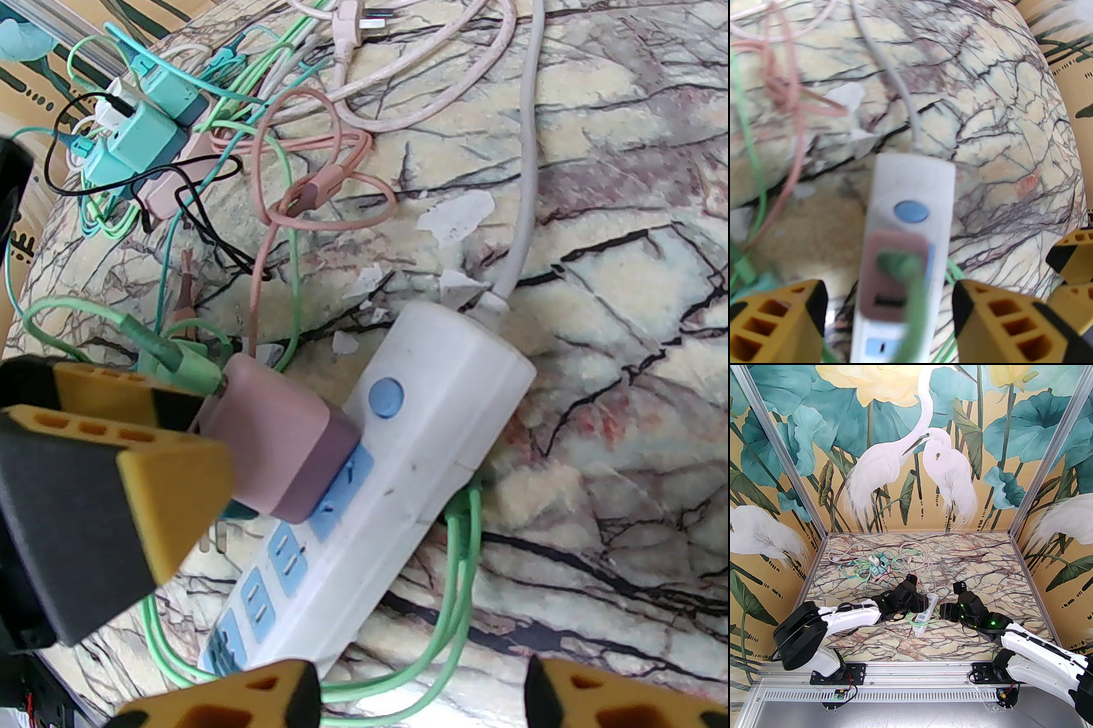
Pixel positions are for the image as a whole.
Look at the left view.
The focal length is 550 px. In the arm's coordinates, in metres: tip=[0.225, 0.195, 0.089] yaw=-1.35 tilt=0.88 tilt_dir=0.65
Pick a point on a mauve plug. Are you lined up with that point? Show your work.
Mauve plug: at (283, 447)
Spot straight below the gripper: (562, 589)
Error right in the picture ≈ -0.068 m
Error up in the picture ≈ 0.046 m
Picture right, in the arm's axes = (cos(yaw), sin(yaw)) = (cos(-1.35), sin(-1.35)) = (0.219, -0.976)
Picture up, in the arm's axes = (-sin(yaw), cos(yaw)) = (0.976, 0.219)
Move = error right · picture right + error up · picture up = -0.068 · (0.219, -0.976) + 0.046 · (0.976, 0.219) = (0.030, 0.076) m
Target = tip + move = (0.225, 0.195) + (0.030, 0.076) = (0.255, 0.271) m
Length of the move = √(0.030² + 0.076²) = 0.082 m
Lined up (within 0.02 m)? 0.082 ≥ 0.02, so no
